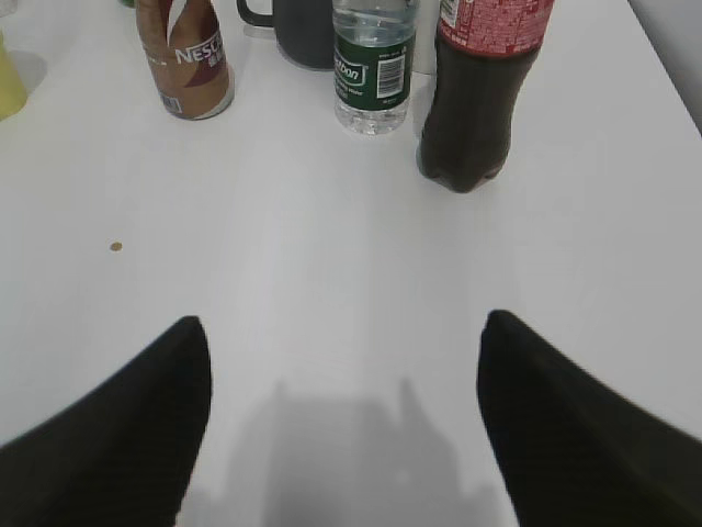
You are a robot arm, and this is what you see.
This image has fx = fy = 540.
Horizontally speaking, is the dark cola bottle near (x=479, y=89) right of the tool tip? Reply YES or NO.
YES
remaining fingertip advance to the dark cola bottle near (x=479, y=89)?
The dark cola bottle near (x=479, y=89) lies ahead of the gripper tips, along the gripper axis, by 20.7 cm.
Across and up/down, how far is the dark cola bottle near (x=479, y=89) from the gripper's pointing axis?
The in-plane displacement from the gripper axis to the dark cola bottle near (x=479, y=89) amounts to 7.7 cm right and 2.7 cm up.
